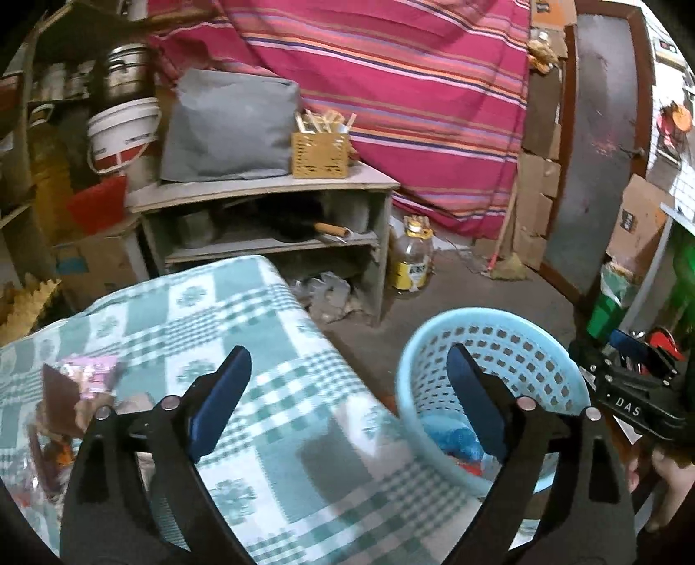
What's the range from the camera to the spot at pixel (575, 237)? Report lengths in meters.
Estimated at 1.10 m.
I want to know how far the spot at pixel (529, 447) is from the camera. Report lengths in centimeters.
5 cm or so.
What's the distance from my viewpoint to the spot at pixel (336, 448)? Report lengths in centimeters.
That's 20 cm.
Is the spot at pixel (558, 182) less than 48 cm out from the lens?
No
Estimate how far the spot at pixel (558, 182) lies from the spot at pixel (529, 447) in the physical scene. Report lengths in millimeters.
About 1691 mm, straight-line.
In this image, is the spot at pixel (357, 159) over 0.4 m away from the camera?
Yes
